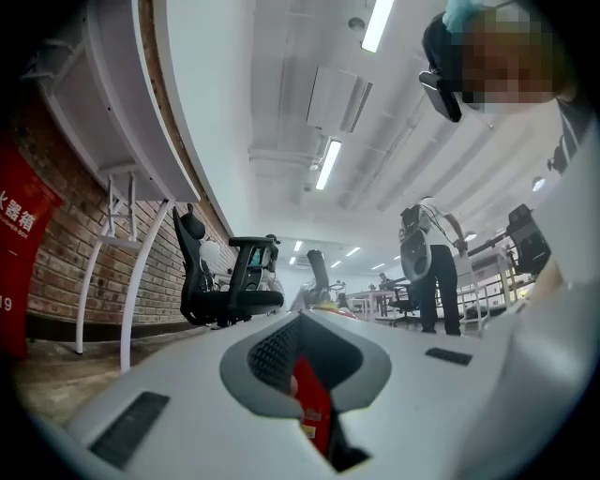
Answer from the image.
Query: Work out how much farther pixel (288, 277) lies from the camera than pixel (302, 189) does. I need it in m. Number only.
Result: 1.40
Query: How far off is pixel (288, 277) from pixel (335, 166)? I need it in m. Number only.
Result: 3.64
Query: what's the real distance pixel (323, 187) to pixel (281, 263)
I need it in m. Number only.
Result: 2.99
Query: Estimate how far from the lens pixel (337, 235) is. I need it in m. Number only.
Result: 4.17
Query: Measure how far pixel (337, 235) and pixel (302, 189) are from each other. I need it in m. Number only.
Result: 1.76
Query: Which one is more distant from the lens: pixel (281, 263) or pixel (323, 187)?
Result: pixel (281, 263)
